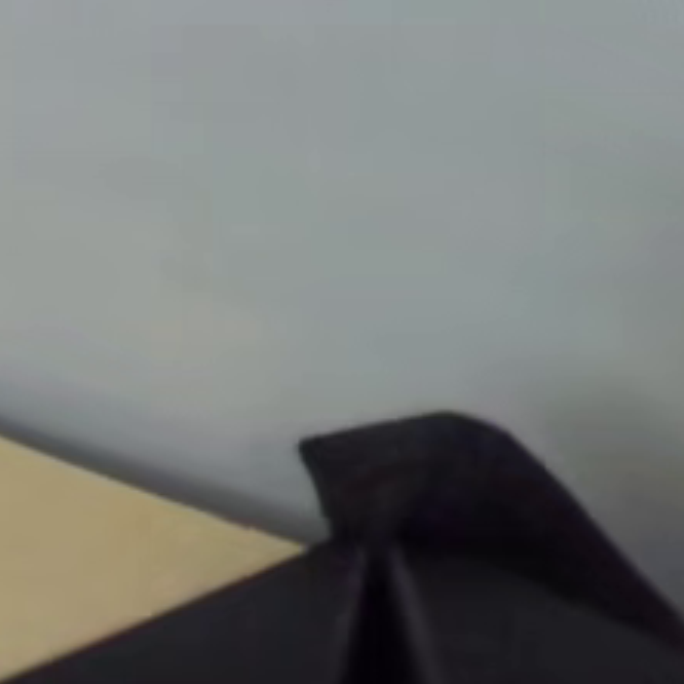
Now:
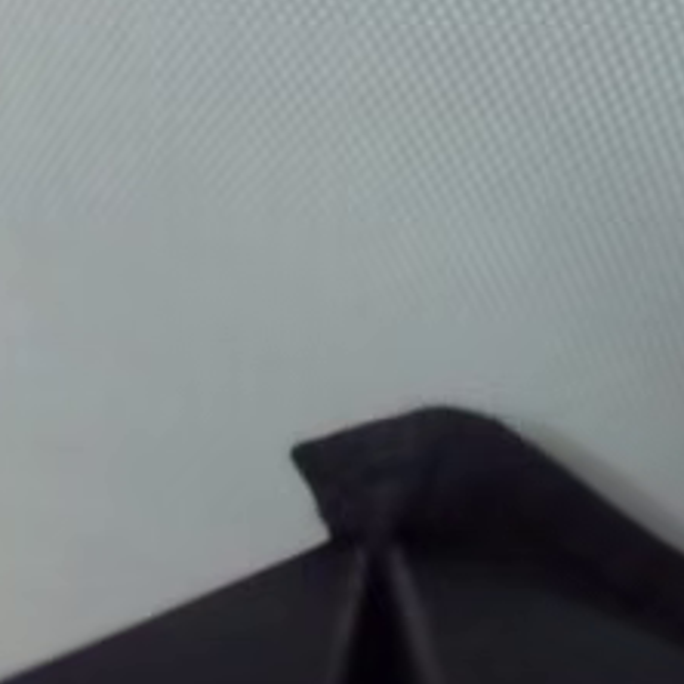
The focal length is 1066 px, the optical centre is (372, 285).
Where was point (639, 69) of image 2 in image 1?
out of view
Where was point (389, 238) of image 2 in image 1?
out of view
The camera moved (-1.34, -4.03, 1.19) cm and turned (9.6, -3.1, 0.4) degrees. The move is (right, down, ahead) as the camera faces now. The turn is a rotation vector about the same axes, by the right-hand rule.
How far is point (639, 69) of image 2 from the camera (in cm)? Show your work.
In image 1: out of view, so can't triangulate
Depth by eye ≈ 9.3 cm
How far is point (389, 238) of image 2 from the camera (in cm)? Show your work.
In image 1: out of view, so can't triangulate
Depth by eye ≈ 11.3 cm
